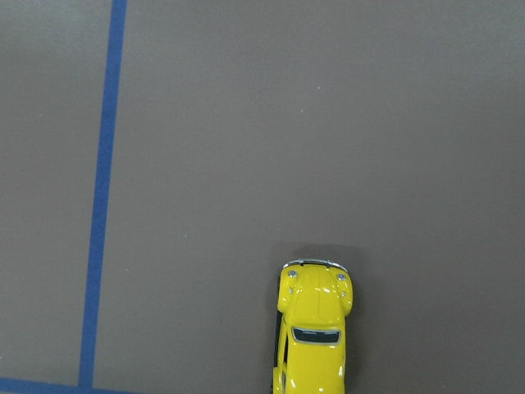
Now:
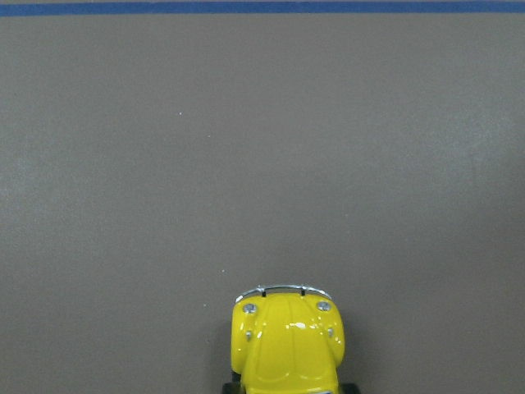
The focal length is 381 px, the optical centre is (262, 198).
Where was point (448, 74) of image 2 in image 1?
out of view
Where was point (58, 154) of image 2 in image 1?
out of view
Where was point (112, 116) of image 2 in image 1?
out of view
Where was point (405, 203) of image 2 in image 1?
[481, 55]
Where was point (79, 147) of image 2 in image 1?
out of view
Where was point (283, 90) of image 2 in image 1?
out of view
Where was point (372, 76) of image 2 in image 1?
out of view
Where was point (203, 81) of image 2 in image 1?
out of view
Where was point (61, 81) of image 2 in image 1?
out of view
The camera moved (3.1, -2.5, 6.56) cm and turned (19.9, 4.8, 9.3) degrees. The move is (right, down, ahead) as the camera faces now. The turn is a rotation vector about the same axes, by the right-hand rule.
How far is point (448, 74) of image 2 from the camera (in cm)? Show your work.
Same point in image 1: out of view, so can't triangulate
Depth ~ 25.4 cm
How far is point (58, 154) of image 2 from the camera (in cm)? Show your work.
Same point in image 1: out of view, so can't triangulate
Depth ~ 21.7 cm
